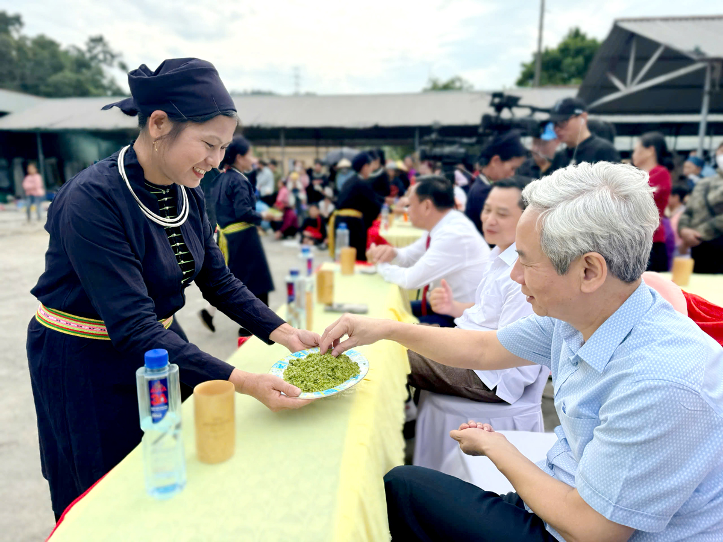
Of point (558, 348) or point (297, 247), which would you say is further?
point (297, 247)

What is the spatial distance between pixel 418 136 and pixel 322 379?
14935 millimetres

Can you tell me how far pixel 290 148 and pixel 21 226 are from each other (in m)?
12.4

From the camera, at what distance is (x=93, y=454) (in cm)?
127

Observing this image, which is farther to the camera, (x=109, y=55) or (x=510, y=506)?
(x=109, y=55)

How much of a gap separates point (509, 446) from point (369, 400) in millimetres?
447

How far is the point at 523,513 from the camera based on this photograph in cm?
118

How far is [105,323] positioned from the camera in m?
1.13

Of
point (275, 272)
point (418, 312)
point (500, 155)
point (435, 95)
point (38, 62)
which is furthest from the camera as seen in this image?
point (38, 62)

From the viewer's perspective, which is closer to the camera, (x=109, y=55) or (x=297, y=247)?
(x=297, y=247)

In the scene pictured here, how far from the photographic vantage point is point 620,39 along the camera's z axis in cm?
960

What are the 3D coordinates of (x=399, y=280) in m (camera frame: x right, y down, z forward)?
(0.25, 0.07, 2.94)

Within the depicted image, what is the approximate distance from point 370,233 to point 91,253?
4026mm

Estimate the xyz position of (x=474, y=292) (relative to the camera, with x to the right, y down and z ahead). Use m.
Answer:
(0.76, 0.15, 2.96)

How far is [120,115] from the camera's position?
16.8 metres

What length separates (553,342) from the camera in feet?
4.20

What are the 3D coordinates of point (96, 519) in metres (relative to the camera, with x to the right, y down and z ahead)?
(-0.54, 0.50, 0.90)

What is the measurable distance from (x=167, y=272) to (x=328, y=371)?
57cm

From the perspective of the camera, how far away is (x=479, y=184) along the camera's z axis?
4191 millimetres

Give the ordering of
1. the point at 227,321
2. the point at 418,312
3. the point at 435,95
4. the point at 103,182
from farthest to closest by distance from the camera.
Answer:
the point at 435,95
the point at 227,321
the point at 418,312
the point at 103,182

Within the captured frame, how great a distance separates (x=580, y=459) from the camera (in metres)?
1.04

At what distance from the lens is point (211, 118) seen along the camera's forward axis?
1.21m

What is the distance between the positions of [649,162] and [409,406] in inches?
119
